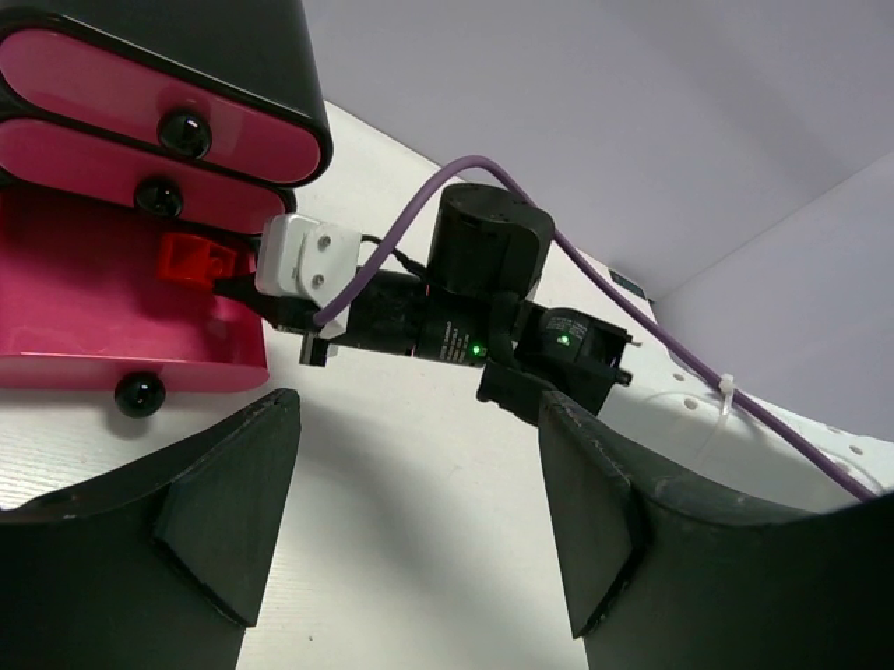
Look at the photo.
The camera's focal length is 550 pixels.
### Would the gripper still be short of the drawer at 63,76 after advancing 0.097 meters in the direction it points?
Yes.

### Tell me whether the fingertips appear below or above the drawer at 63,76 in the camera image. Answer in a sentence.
The fingertips appear below the drawer at 63,76 in the camera image.

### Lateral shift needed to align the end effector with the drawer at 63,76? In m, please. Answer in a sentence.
The left/right gap between the gripper fingers and the drawer at 63,76 measures 0.194 meters left.

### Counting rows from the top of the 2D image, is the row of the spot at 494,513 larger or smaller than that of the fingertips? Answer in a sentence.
The row number is larger for the spot at 494,513.

